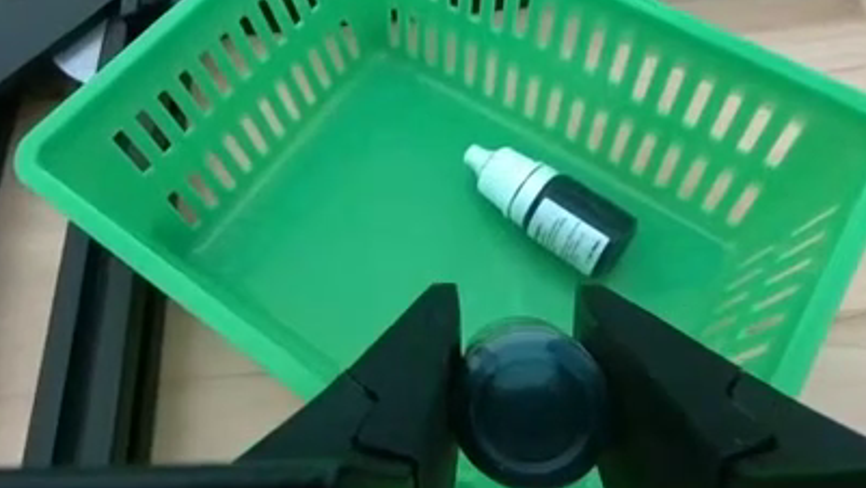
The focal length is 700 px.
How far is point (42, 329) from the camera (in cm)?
18.7
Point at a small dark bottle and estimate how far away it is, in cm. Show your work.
Location: (551, 204)
Edge pixels: (466, 151), (621, 254)
Size in pixels = sqrt((621 - 466)^2 + (254 - 151)^2) = 186 px
Physical size: about 5.1 cm
Distance from the camera = focal length * physical size / size in pixels = 700 * 5.1 / 186 = 19.2 cm
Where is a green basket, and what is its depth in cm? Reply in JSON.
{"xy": [391, 39], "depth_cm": 21.8}
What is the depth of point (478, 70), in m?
0.205
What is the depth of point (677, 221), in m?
0.191
